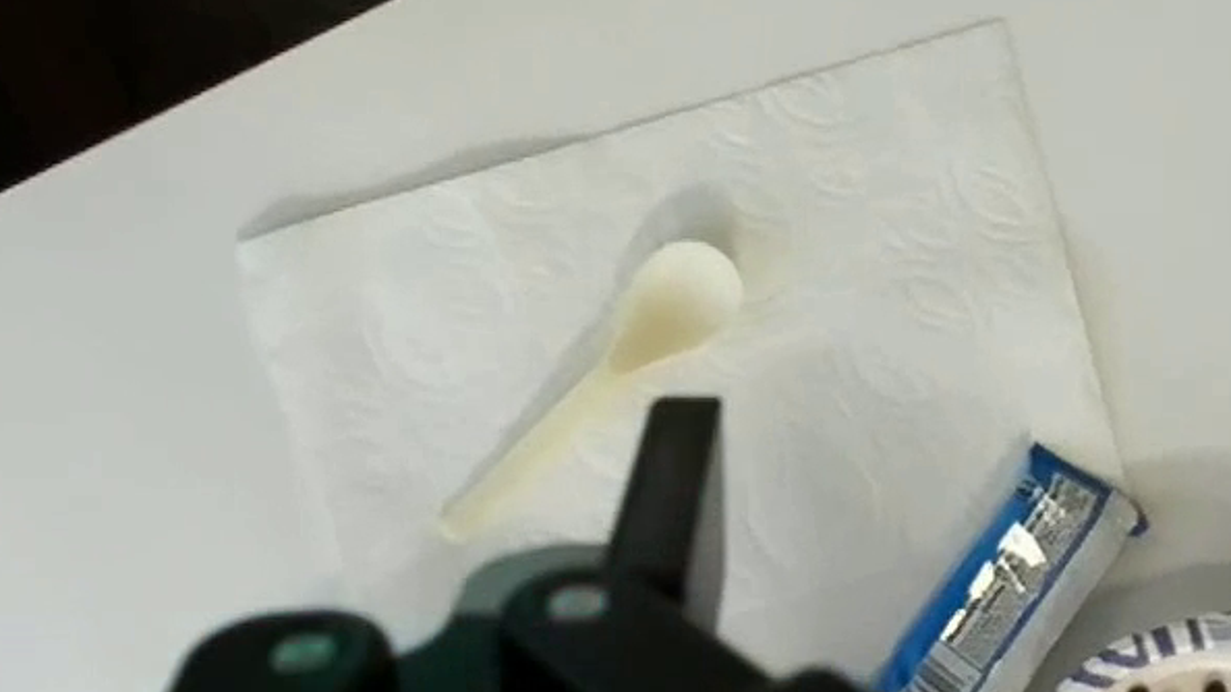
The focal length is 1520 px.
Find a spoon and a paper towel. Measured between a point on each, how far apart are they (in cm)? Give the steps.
Spoon: pixel (678, 303), depth ≈ 53.7 cm
Paper towel: pixel (900, 365), depth ≈ 54.1 cm
Difference across the image ≈ 8.2 cm
Depth difference = 54.1 − 53.7 = 0.4 cm
Total distance = √(difference across the image² + depth difference²) = √(8.2² + 0.4²) = 8.2 cm
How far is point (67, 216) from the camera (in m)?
0.537
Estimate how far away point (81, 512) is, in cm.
55.6
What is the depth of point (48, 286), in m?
0.541
